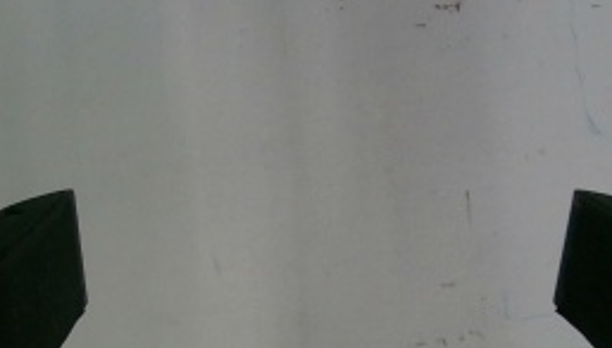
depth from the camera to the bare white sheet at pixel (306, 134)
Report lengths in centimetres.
24.9 centimetres
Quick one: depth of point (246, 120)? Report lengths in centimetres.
24.7 centimetres
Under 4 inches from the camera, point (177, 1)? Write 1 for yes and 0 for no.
0
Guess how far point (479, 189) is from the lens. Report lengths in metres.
0.258 metres
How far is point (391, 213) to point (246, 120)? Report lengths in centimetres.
8.3 centimetres
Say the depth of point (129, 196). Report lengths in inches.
9.5 inches
